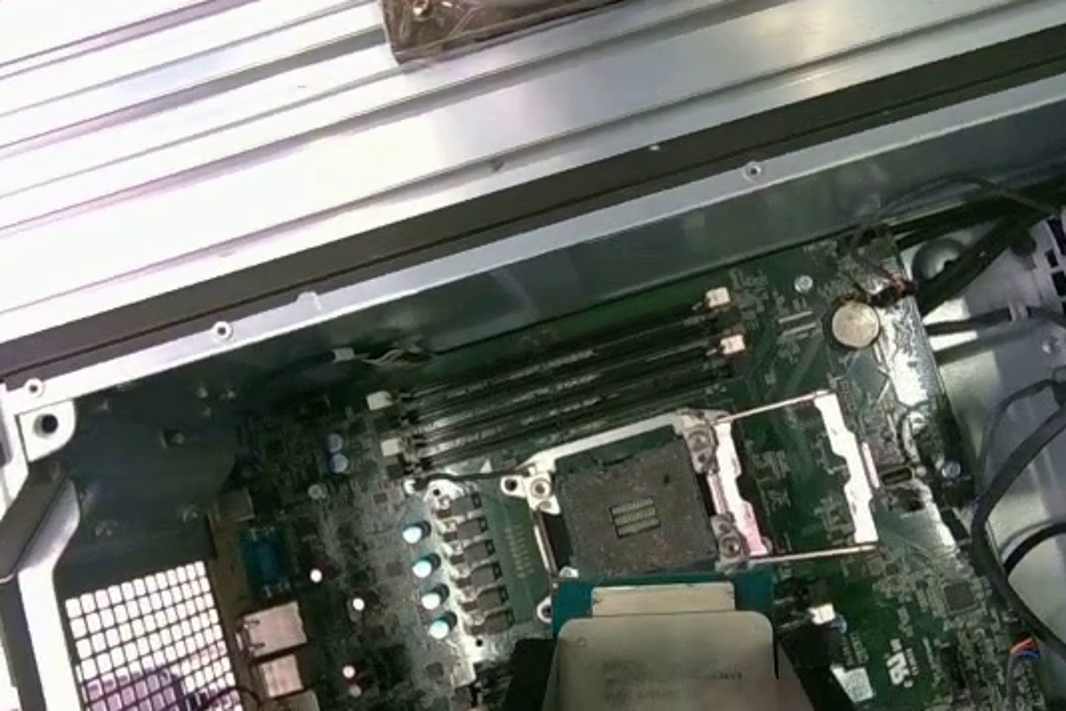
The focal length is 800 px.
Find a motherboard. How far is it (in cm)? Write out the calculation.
Position in the image: (741, 418)
Edge pixels: (258, 671), (969, 481)
Apparent size = sqrt((969 - 258)^2 + (671 - 481)^2) = 736 px
Physical size: about 30.0 cm
Distance = focal length * physical size / apparent size = 800 * 30.0 / 736 = 32.6 cm
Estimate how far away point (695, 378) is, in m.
0.34
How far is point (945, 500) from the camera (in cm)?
33.6
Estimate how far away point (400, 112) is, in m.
0.38
